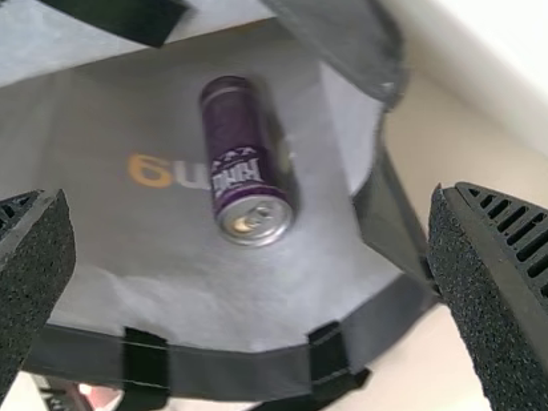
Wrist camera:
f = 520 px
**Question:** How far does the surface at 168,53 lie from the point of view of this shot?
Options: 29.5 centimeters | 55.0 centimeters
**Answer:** 55.0 centimeters

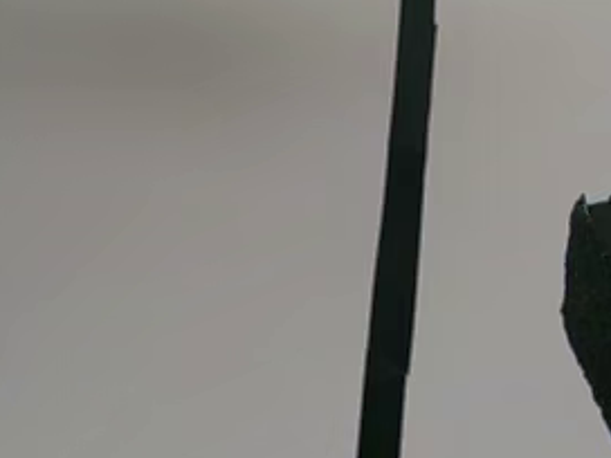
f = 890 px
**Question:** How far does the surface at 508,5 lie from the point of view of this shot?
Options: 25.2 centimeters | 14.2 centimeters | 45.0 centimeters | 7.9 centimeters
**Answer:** 45.0 centimeters

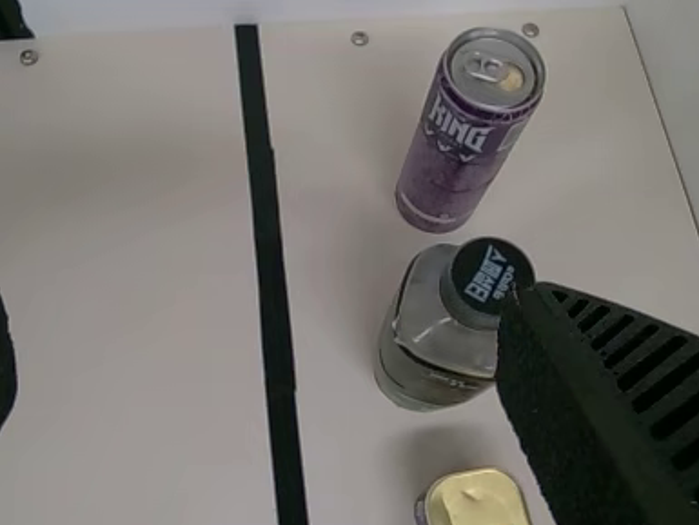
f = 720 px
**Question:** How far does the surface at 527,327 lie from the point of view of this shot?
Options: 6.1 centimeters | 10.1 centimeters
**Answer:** 10.1 centimeters

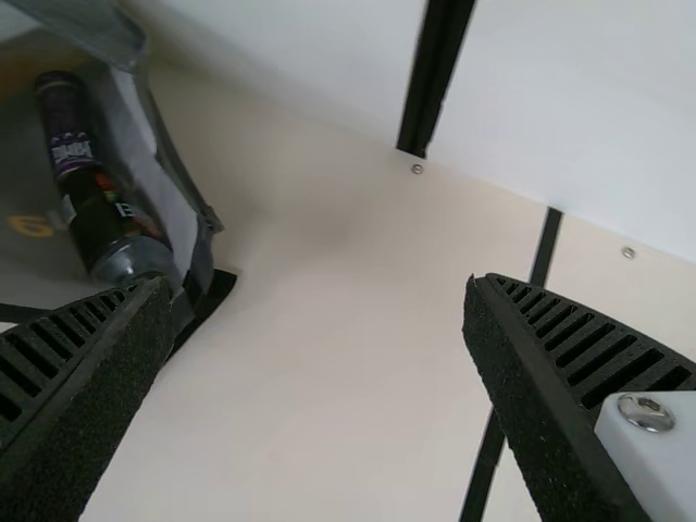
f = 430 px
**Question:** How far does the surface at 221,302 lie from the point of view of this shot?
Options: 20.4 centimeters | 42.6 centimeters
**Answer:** 42.6 centimeters

